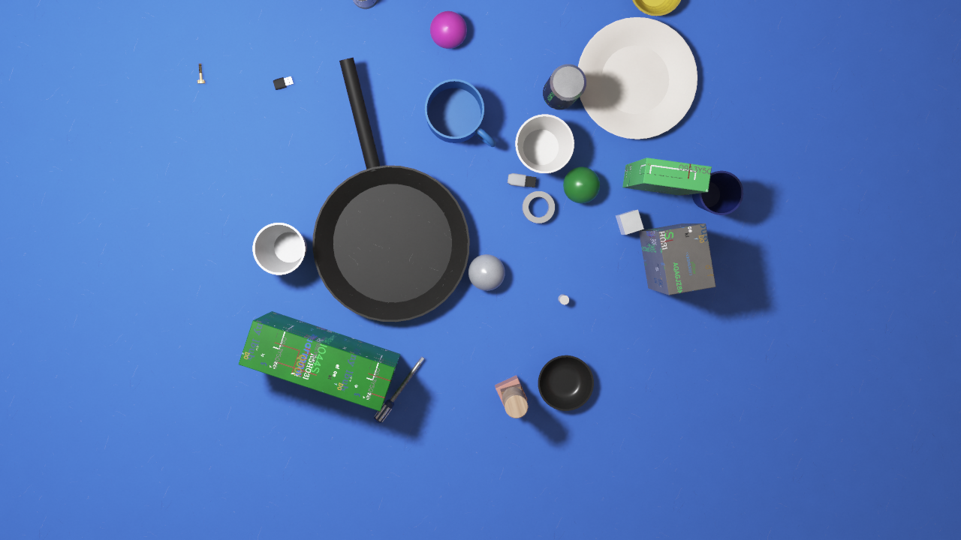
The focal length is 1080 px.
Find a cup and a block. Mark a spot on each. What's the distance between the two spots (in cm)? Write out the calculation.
Cup: at (544, 143), depth ≈ 169.5 cm
Block: at (629, 222), depth ≈ 166.7 cm
Gap across the image ≈ 17.9 cm
Depth gap = 169.5 - 166.7 = 2.8 cm
Total distance = √(gap across the image² + depth gap²) = √(17.9² + 2.8²) = 18.1 cm
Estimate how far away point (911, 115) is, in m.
1.713
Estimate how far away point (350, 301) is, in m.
1.670
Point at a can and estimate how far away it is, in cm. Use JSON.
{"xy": [564, 86], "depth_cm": 156.3}
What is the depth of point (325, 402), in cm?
170.8
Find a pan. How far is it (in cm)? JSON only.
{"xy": [388, 233], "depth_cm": 169.5}
